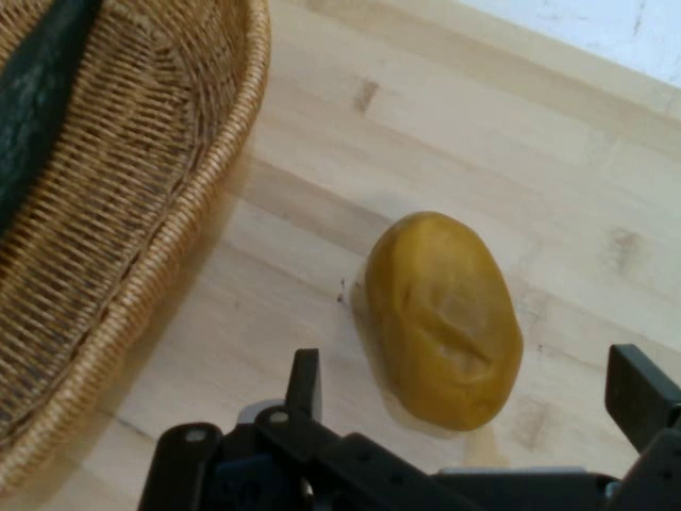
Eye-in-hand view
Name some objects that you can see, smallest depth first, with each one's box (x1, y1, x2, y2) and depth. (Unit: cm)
- yellow potato: [366, 213, 522, 430], 25.2 cm
- dark green cucumber: [0, 0, 102, 235], 30.9 cm
- brown wicker basket: [0, 0, 270, 495], 34.1 cm

